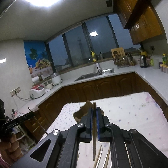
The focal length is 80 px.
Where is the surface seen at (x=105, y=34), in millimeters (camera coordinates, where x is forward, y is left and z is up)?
(1685, -513, 1272)

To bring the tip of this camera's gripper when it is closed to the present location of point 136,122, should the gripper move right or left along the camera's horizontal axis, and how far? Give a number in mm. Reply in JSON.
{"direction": "right", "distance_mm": 264}

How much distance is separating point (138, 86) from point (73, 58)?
5.871 feet

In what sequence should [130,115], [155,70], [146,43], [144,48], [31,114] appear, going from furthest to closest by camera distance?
[144,48], [146,43], [155,70], [130,115], [31,114]

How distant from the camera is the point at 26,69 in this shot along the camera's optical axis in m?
1.44

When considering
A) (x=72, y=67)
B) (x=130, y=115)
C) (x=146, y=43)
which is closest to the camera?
(x=130, y=115)

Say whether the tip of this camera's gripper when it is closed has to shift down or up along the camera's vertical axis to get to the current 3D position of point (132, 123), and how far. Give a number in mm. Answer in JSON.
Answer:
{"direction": "down", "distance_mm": 167}

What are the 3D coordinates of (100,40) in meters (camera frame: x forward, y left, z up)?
(1.784, -0.394, 1.108)

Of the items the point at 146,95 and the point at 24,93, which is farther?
the point at 24,93

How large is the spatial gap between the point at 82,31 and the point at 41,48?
1.32 m

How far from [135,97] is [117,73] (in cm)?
77.6

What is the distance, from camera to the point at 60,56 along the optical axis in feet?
7.44

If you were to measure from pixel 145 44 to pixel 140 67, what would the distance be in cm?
73.6

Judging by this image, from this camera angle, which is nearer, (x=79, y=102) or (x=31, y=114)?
(x=31, y=114)

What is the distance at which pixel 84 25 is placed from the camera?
1.75 metres

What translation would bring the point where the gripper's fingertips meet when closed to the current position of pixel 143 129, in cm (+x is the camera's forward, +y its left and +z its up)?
(13.2, -26.9, -18.0)

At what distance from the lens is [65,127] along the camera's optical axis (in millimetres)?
494

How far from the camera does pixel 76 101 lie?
1693 millimetres

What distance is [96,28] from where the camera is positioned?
1700mm

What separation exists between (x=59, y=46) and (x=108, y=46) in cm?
144.9

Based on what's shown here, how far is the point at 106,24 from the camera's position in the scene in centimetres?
157.3

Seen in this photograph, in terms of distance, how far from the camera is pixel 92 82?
1429 mm

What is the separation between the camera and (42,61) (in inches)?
81.24

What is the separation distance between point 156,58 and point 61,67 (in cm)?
246.3

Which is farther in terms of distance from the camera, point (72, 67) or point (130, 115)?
point (72, 67)

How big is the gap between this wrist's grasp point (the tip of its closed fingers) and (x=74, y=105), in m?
0.65

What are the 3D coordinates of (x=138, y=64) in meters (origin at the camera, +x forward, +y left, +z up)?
(1.416, -1.191, 0.460)
